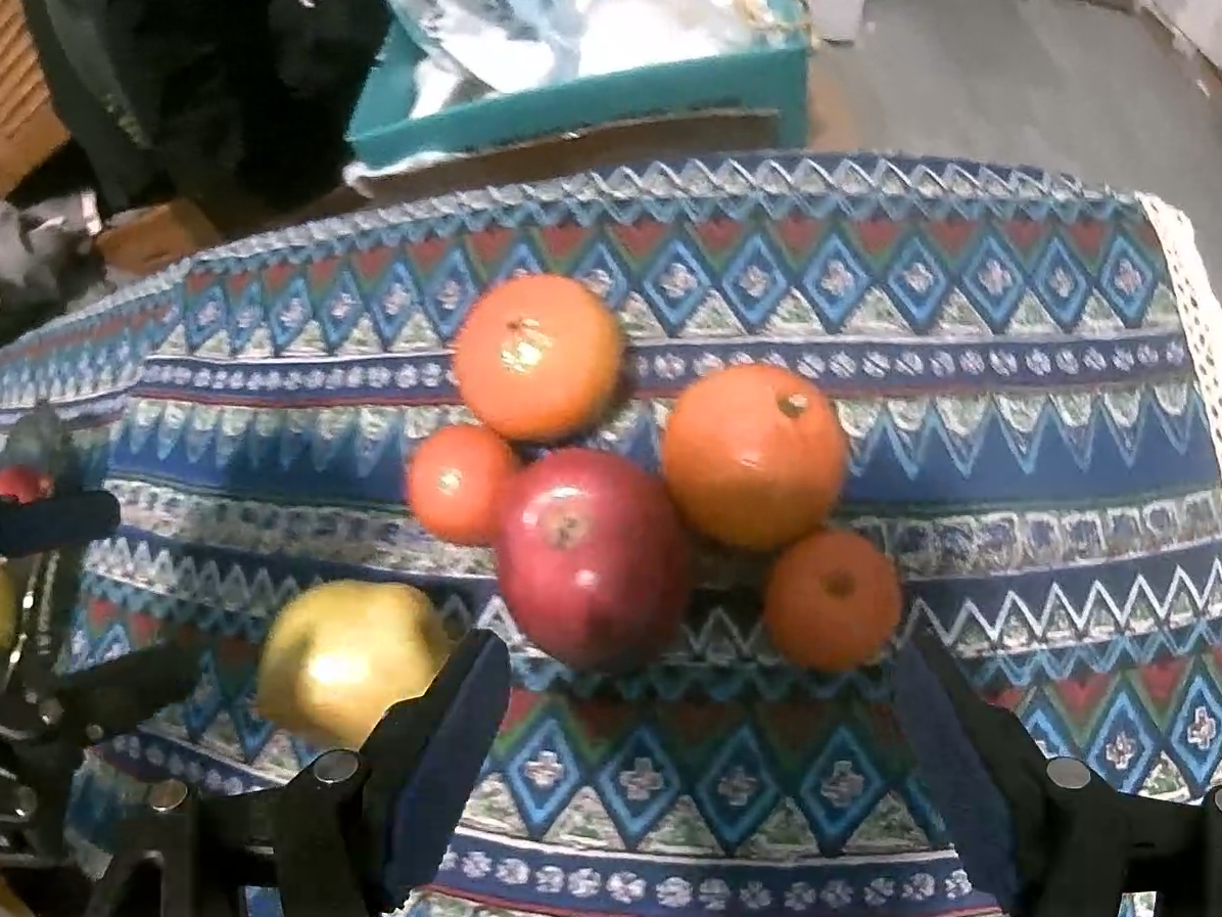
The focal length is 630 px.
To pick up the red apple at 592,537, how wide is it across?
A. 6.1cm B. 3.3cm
A
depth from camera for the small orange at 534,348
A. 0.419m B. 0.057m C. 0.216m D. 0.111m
C
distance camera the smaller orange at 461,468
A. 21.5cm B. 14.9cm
A
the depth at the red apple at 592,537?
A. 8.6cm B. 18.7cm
B
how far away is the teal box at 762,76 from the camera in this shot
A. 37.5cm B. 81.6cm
A
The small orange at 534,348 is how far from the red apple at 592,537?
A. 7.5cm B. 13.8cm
A
